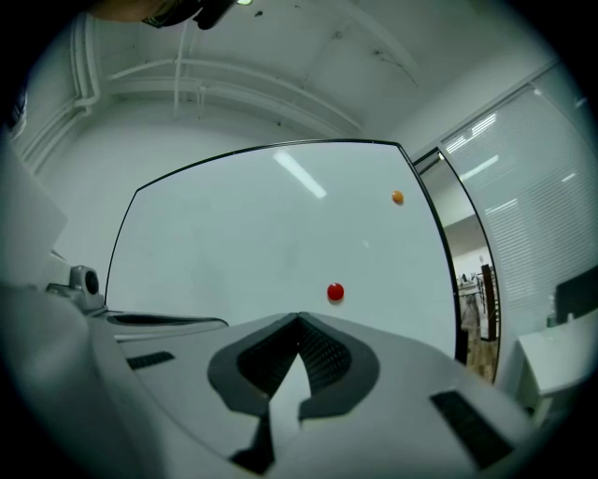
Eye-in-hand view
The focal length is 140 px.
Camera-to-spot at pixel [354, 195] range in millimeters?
311mm.
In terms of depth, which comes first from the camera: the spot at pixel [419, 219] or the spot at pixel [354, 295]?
The spot at pixel [354, 295].
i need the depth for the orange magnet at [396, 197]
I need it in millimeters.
299mm.
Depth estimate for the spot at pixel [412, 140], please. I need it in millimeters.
1100mm.
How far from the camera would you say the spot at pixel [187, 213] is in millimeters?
333mm.
